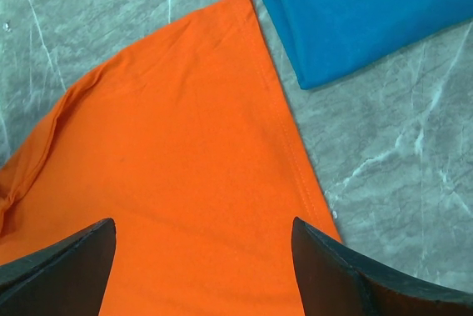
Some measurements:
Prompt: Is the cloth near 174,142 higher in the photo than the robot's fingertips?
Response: Yes.

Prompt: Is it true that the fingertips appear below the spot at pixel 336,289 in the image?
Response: No.

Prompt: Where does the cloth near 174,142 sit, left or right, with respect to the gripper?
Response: Should be left.

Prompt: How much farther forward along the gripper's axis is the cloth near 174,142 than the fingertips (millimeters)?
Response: The cloth near 174,142 is 177 mm ahead.

